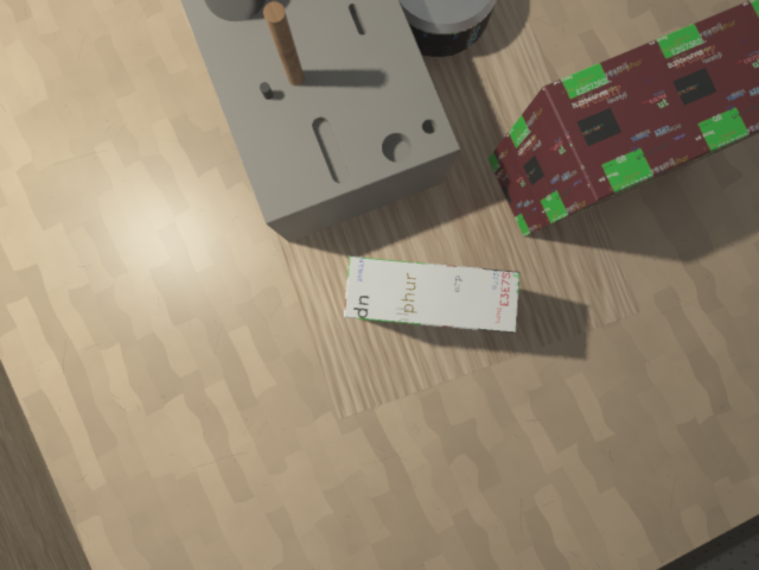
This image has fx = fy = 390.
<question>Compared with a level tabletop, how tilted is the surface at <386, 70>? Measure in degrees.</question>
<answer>0</answer>
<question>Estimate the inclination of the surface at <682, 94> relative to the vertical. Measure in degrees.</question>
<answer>90</answer>
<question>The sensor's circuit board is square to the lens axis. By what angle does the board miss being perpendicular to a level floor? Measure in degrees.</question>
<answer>86</answer>
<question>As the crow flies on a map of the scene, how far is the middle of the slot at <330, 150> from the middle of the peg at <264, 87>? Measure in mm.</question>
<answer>51</answer>
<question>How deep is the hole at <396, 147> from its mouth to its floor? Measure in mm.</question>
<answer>9</answer>
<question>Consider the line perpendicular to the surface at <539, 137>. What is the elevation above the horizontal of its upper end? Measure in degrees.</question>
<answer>0</answer>
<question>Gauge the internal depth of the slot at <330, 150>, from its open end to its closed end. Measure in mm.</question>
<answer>4</answer>
